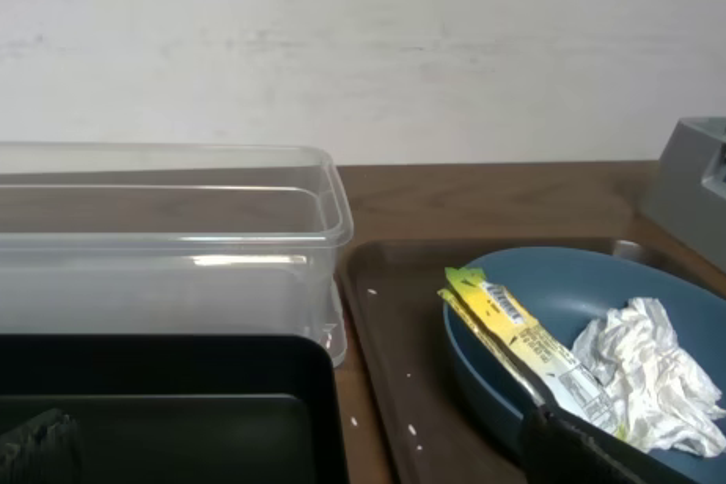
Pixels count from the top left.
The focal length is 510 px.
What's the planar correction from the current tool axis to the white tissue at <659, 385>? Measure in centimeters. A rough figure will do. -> Move the gripper 21 cm right and 13 cm down.
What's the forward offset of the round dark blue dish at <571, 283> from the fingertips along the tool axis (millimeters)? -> About 258 mm.
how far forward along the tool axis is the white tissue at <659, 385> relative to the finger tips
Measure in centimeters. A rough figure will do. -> Approximately 16 cm.
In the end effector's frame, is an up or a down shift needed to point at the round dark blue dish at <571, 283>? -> Move the gripper down.
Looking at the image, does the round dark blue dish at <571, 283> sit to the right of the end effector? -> yes
